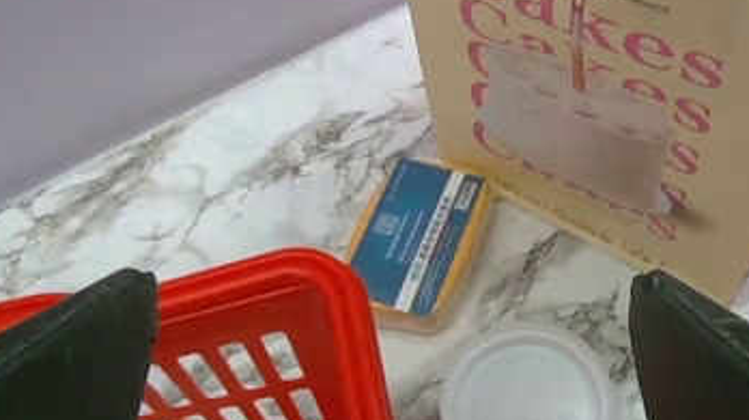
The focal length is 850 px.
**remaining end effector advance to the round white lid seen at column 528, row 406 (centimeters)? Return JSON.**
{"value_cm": 12.0}

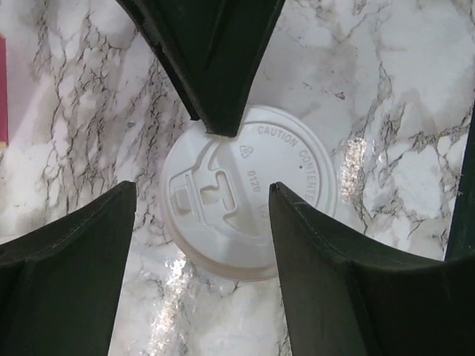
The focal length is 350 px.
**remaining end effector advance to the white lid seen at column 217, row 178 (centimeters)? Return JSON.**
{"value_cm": 1.5}

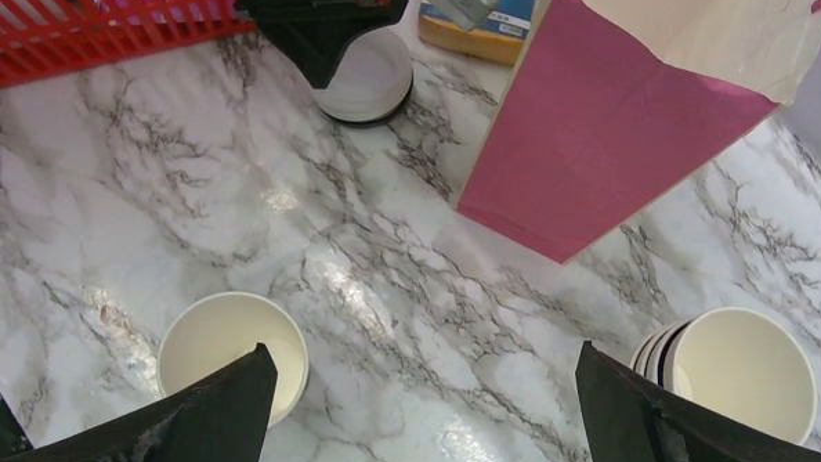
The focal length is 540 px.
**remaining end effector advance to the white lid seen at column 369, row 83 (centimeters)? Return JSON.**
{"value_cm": 35.9}

